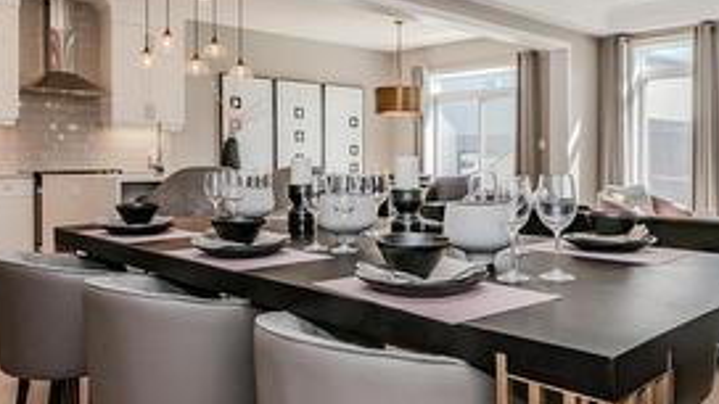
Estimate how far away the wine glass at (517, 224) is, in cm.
167.0
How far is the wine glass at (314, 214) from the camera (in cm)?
235.5
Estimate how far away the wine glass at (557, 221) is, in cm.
171.9
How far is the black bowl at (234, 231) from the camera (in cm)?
203.3
